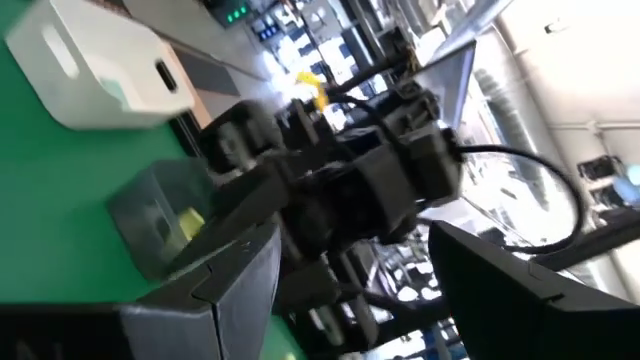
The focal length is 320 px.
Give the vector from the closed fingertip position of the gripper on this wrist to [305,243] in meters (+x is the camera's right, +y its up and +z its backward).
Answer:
(-0.022, -0.021, -0.109)

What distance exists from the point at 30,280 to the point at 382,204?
0.30m

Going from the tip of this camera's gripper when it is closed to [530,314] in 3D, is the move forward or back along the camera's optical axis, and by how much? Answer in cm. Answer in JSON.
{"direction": "back", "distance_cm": 5.0}

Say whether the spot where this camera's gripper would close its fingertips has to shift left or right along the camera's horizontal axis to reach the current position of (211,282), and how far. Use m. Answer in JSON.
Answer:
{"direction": "left", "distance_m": 0.033}

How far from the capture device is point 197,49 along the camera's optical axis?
3.11 meters

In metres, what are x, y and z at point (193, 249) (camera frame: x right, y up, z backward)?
(-0.066, -0.034, -0.166)

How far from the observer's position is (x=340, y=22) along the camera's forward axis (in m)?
4.38

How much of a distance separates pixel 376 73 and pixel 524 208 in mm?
3828

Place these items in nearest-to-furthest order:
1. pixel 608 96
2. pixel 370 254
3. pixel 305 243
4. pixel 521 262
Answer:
1. pixel 521 262
2. pixel 305 243
3. pixel 370 254
4. pixel 608 96

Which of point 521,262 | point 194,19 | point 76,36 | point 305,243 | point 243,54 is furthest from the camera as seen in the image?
point 243,54

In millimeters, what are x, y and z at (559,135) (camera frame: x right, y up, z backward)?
(2674, 541, -3620)

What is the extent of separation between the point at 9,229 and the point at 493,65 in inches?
165.85

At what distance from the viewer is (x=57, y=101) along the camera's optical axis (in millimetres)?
358

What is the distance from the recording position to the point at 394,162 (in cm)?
21.5

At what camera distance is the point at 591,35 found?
2.75m

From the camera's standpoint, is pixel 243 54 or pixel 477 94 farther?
pixel 243 54

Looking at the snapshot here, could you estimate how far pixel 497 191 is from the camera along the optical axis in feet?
13.78

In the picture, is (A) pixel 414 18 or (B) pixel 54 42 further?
(A) pixel 414 18

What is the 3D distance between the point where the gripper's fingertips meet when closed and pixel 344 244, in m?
0.12

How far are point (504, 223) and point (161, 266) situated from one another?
461.4cm

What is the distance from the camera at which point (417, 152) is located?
0.789ft

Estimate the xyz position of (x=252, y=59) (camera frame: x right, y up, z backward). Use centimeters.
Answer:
(-103.0, 182.0, -474.5)

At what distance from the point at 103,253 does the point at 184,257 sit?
0.822 feet

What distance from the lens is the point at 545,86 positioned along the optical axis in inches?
136.57

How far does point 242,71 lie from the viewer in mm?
4048

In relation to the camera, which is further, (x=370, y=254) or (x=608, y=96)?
(x=608, y=96)

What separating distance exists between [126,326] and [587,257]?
26.86 inches
